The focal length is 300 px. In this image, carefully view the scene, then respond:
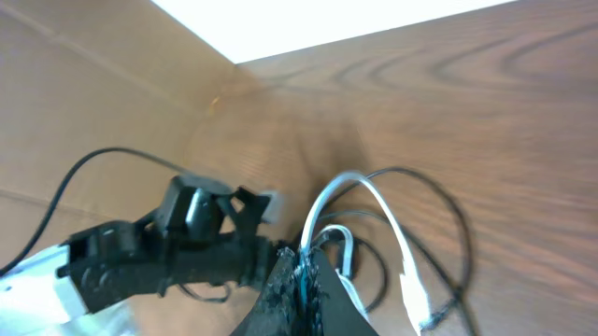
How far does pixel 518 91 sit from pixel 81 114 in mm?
924

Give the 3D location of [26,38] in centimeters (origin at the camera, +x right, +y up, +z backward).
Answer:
(-62.1, 29.5, -69.3)

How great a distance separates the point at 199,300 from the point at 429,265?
1.527 ft

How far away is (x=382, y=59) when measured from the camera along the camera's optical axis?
53.3cm

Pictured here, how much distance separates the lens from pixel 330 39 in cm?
67.0

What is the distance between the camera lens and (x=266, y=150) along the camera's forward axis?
672 millimetres

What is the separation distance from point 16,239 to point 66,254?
2.182 feet

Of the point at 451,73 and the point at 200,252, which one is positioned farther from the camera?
the point at 451,73

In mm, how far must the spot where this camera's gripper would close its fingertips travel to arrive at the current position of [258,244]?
311

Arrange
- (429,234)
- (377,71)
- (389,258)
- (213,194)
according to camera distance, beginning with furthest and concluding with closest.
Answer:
(377,71) → (389,258) → (429,234) → (213,194)

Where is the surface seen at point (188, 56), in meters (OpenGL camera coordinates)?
(-0.329, 0.336, -0.921)

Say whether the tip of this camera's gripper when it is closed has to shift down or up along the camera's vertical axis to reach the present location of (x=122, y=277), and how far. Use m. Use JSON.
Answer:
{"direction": "down", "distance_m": 0.070}

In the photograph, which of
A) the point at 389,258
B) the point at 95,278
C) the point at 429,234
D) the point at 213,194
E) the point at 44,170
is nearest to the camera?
the point at 95,278

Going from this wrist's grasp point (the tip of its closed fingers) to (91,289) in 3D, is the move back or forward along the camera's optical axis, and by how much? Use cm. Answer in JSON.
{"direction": "forward", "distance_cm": 17.6}

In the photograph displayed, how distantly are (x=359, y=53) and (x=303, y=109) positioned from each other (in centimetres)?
15.5

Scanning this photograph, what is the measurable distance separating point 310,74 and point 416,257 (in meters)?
0.457

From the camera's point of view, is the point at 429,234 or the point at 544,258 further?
the point at 429,234

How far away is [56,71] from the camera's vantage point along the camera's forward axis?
2.407ft

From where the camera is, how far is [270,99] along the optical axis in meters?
0.750

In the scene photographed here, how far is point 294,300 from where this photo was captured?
69 millimetres

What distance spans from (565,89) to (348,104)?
0.301 meters

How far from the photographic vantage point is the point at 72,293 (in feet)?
0.862

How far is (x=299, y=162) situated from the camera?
1.895 ft

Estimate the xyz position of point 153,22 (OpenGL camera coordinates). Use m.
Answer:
(-0.401, 0.405, -0.846)

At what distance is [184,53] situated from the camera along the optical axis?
2.992ft

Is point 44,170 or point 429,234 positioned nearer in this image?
point 429,234

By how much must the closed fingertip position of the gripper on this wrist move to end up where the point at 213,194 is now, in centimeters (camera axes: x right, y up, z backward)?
(-9.0, 0.4, -23.8)
